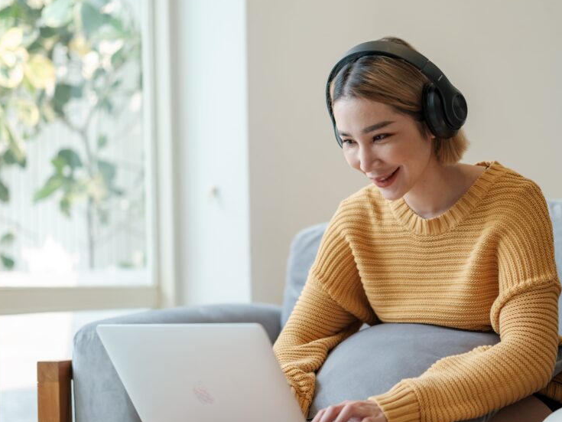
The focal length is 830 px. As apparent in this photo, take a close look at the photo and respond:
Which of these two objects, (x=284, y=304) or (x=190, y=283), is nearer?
(x=284, y=304)

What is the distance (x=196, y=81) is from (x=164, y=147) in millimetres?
250

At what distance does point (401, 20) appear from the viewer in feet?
8.34

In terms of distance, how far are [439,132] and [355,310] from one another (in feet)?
1.25

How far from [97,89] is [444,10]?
1.12 m

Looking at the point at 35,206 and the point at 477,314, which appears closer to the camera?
the point at 477,314

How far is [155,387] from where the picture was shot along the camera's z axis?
1.06 meters

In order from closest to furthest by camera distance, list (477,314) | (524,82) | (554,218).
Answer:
(477,314) < (554,218) < (524,82)

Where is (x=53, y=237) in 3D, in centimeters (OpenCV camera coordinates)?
(-68, 8, 252)

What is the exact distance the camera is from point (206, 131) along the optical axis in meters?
2.82

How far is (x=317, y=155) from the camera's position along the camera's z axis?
2644mm

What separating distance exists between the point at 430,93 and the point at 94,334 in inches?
30.7

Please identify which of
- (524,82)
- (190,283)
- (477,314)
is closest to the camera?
(477,314)

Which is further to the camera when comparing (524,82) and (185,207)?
(185,207)

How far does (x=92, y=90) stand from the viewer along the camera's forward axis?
2.69m

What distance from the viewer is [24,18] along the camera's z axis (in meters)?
2.35

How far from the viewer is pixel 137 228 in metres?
2.85

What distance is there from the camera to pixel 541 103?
234 cm

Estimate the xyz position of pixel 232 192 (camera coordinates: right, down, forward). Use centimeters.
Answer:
(-16, -6, 274)

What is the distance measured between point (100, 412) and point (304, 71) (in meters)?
1.42

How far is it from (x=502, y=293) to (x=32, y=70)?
161cm

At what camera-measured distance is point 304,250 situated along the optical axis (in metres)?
2.06

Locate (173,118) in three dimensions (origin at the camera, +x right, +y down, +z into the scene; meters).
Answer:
(-0.37, -0.32, 2.90)
